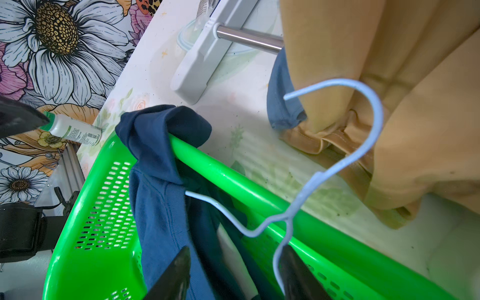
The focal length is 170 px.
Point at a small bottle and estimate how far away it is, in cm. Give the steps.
Position in the image: (64, 127)
Opposite edges: (67, 139), (73, 119)
Span in the image = sqrt((73 - 67)**2 + (139 - 119)**2) = 21 px
Real span ~ 4.8 cm
Distance from the camera = focal length * real span / span in the image = 170 * 4.8 / 21 = 38.9 cm
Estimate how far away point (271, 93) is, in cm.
22.1
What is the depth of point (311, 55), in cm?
8.3
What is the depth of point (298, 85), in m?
0.106
